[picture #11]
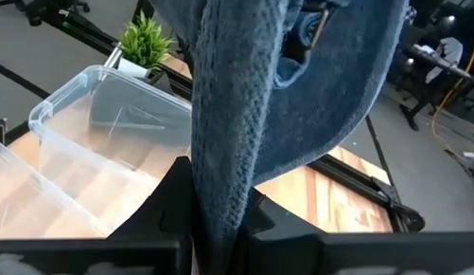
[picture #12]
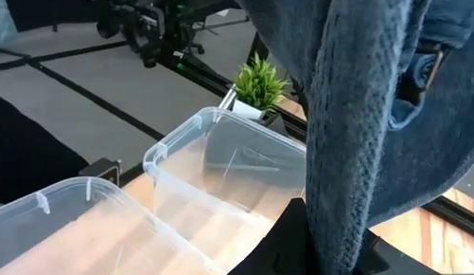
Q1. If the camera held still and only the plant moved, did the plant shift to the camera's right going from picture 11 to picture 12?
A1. yes

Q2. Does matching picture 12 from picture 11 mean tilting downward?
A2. no

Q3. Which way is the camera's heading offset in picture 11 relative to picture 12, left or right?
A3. right

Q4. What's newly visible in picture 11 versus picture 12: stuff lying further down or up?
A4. down

